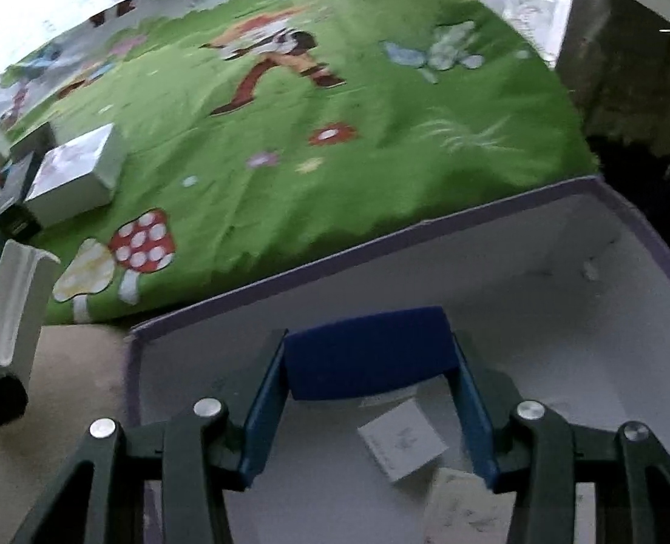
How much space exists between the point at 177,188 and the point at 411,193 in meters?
0.162

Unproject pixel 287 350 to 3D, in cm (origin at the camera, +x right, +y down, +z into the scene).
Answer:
(-1.4, 2.3, 10.7)

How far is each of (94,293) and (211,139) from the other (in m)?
0.145

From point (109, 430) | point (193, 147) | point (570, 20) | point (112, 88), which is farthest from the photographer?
point (570, 20)

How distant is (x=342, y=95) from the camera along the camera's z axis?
0.890ft

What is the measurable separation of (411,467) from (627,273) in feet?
0.601

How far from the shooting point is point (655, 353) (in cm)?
16.7

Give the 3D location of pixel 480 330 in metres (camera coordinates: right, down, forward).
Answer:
(0.106, 0.045, 0.259)

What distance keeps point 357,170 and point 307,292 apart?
8.3 cm

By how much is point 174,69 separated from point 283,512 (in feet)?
1.486

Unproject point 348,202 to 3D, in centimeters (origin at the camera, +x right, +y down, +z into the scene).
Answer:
(0.7, -4.0, 21.1)

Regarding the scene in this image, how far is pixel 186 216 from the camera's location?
0.229 meters

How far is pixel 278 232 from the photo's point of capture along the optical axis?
0.208 metres

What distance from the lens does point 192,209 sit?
0.759 feet

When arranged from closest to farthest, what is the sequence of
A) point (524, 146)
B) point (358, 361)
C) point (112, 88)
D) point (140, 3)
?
point (358, 361) → point (524, 146) → point (112, 88) → point (140, 3)

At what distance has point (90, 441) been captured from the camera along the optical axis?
0.214 feet

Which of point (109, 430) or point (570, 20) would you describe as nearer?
point (109, 430)

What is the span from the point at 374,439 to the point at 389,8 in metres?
0.381

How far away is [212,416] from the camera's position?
78 millimetres

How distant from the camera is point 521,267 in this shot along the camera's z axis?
10.36 inches

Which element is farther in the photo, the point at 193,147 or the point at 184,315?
the point at 193,147

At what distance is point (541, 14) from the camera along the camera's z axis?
0.628 metres

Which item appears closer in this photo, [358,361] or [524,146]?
[358,361]
